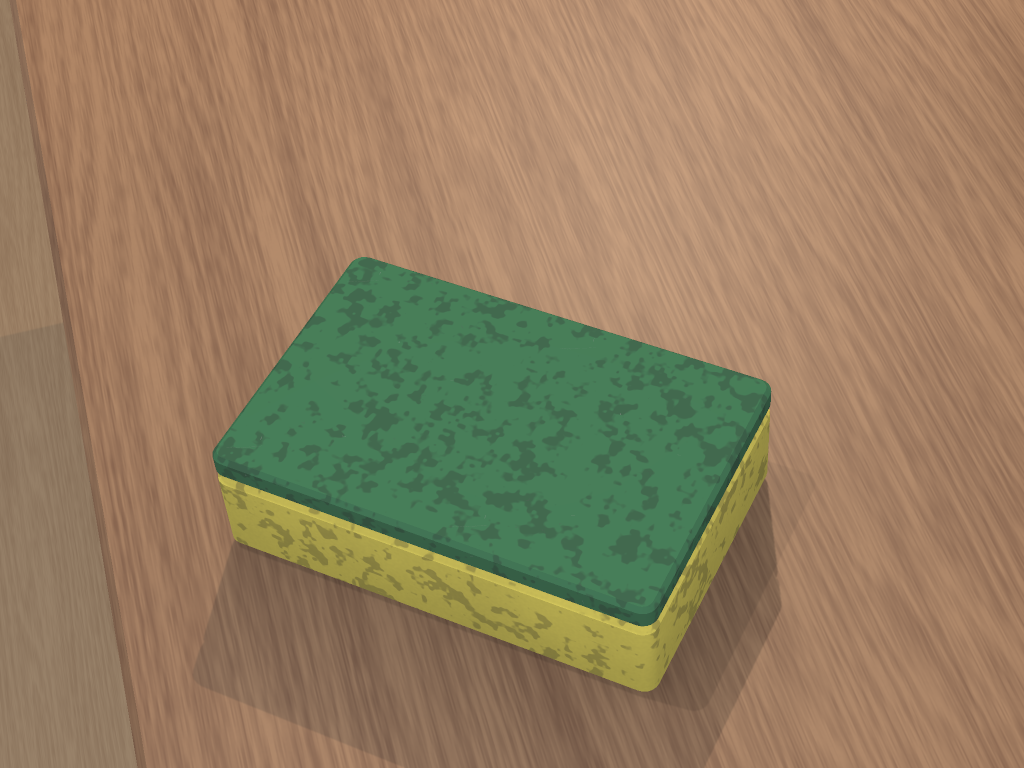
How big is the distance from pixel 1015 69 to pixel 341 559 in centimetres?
22.8

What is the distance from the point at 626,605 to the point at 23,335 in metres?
1.183

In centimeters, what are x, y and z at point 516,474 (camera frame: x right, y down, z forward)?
(0.1, 1.8, 42.1)

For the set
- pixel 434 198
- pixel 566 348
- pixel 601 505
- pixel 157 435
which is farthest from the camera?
pixel 434 198

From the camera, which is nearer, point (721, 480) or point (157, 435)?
point (721, 480)

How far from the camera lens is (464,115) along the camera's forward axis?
540mm

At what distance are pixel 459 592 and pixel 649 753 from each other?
50mm

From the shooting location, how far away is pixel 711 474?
41.8cm

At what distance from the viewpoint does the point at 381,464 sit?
0.425m

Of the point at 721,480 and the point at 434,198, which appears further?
the point at 434,198

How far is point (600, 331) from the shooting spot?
1.463 ft

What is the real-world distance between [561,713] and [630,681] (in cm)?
1.5

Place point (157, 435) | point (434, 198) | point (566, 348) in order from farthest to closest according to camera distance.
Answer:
point (434, 198)
point (157, 435)
point (566, 348)

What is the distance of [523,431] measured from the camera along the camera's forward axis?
16.87 inches

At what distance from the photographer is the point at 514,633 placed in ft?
1.390

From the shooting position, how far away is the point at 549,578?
404 millimetres

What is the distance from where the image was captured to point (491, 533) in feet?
1.350

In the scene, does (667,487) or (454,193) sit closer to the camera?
(667,487)

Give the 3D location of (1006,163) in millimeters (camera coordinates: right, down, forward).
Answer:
(122, -54, 516)

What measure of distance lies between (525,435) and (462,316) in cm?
3.7

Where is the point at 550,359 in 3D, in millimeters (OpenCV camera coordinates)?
(8, -5, 441)

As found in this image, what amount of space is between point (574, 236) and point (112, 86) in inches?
5.40

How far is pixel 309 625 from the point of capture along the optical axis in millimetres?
436
